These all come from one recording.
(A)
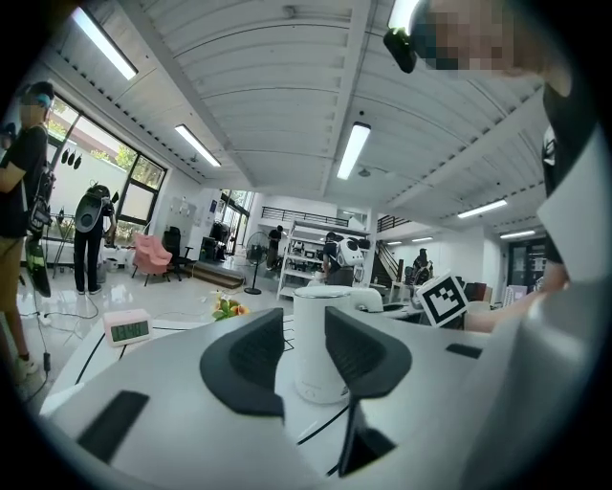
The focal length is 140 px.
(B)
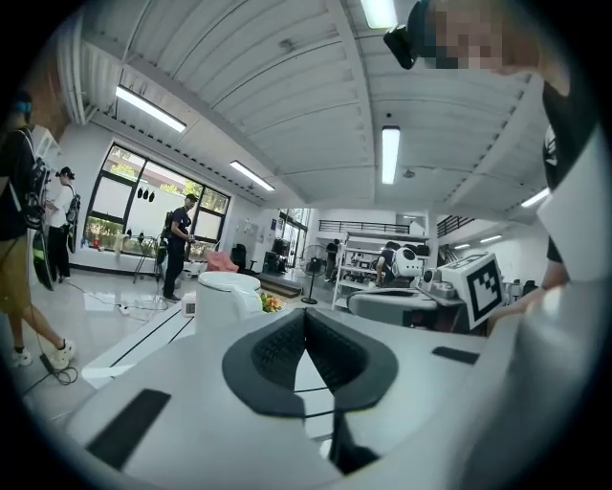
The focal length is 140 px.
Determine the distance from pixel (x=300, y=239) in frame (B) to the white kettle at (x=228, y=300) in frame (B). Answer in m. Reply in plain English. About 5.38 metres, straight-line.
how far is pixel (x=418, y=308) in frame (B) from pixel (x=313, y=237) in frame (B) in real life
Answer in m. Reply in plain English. 5.47 metres or so.
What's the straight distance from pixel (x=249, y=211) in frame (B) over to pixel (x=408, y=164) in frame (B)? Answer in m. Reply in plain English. 4.48 metres or so.
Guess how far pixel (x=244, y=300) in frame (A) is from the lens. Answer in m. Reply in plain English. The depth is 2.56 metres.
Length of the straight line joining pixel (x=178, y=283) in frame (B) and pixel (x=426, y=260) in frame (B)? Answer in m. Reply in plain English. Somewhere around 5.42 metres.
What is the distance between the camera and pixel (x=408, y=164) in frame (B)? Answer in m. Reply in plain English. The camera is 1.97 metres from pixel (x=408, y=164) in frame (B).
